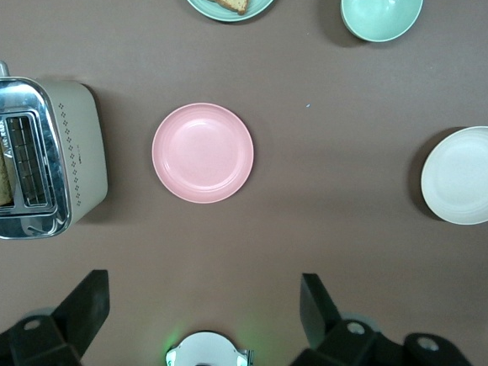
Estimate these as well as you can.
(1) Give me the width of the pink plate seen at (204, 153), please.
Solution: roughly 20.1 centimetres
